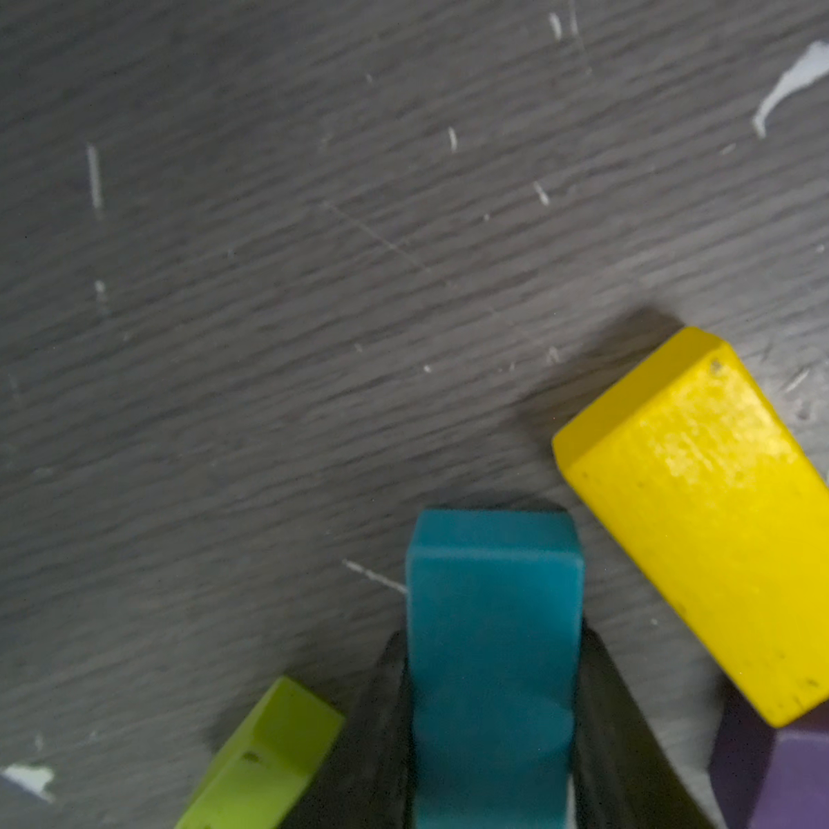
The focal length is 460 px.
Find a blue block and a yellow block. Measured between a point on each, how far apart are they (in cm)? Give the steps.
Blue block: pixel (492, 565), depth: about 7.3 cm
Yellow block: pixel (681, 459), depth: about 6.8 cm
Offset in the image plane: about 3.2 cm
Depth offset = 7.3 - 6.8 = 0.5 cm
Straight-line distance = sqrt(offset in the image plane^2 + depth offset^2) = sqrt(3.2^2 + 0.5^2) = 3.2 cm
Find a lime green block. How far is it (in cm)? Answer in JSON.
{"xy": [262, 769], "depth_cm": 8.4}
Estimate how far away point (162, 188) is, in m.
0.075
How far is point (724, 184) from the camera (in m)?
0.073
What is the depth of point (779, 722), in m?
0.080
